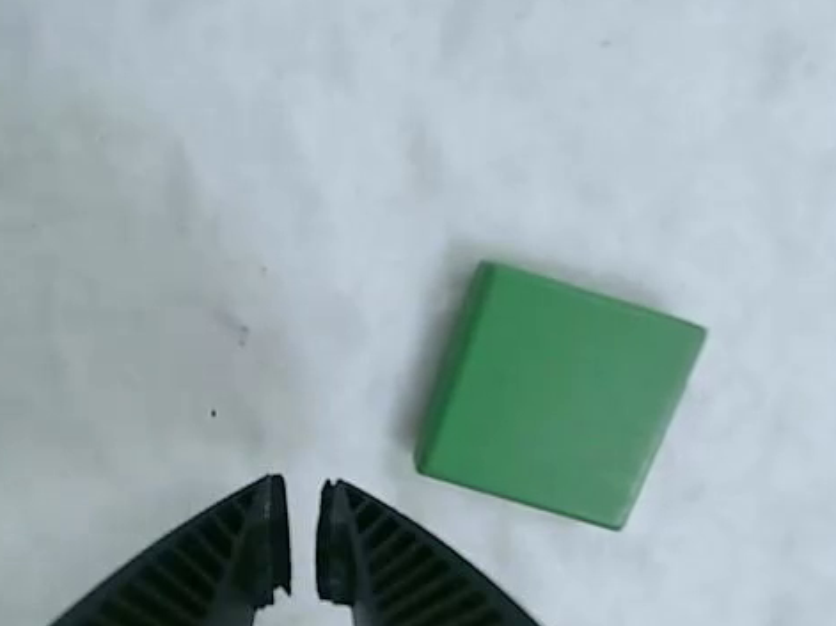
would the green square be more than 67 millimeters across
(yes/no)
No

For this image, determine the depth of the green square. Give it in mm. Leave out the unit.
126

